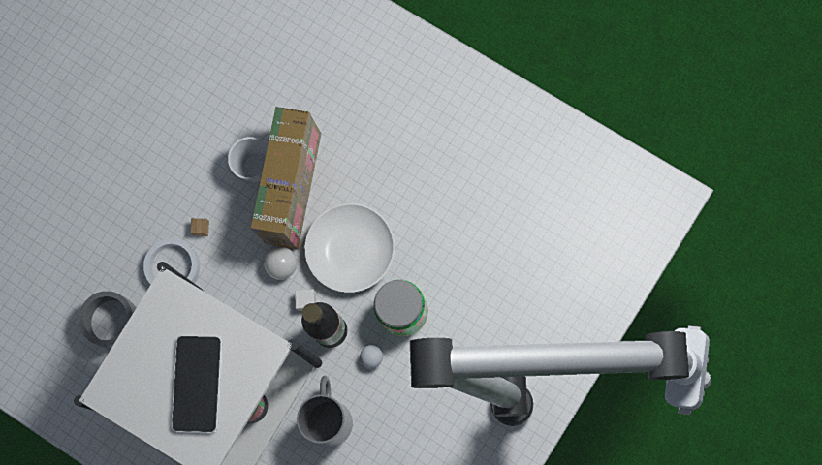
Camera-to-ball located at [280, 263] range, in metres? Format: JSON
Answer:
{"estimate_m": 2.81}
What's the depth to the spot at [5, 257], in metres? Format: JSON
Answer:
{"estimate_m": 2.91}
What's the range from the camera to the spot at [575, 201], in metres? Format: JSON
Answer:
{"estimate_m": 2.84}
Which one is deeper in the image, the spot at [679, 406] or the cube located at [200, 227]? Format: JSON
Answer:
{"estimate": "cube located at [200, 227]"}
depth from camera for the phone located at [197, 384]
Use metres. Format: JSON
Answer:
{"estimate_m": 2.55}
